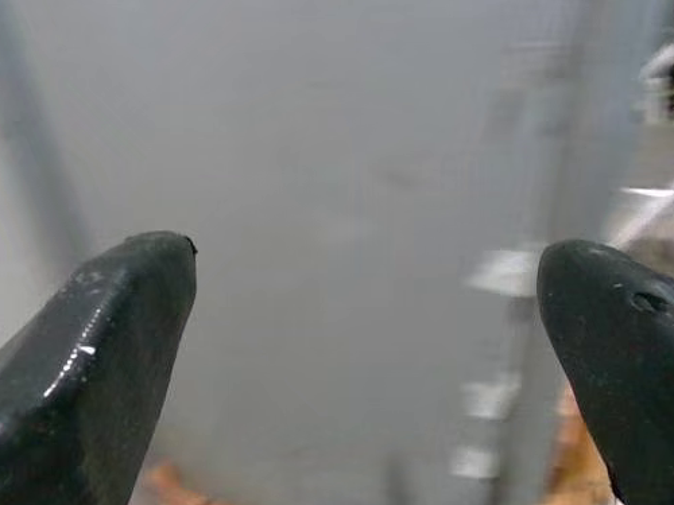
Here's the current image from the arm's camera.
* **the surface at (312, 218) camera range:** 36.2 cm
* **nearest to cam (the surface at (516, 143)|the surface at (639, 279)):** the surface at (639, 279)
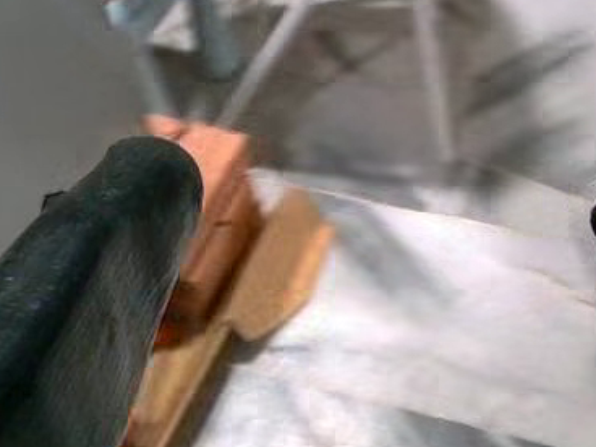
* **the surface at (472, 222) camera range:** 97.4 cm
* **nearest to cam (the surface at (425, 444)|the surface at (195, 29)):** the surface at (425, 444)
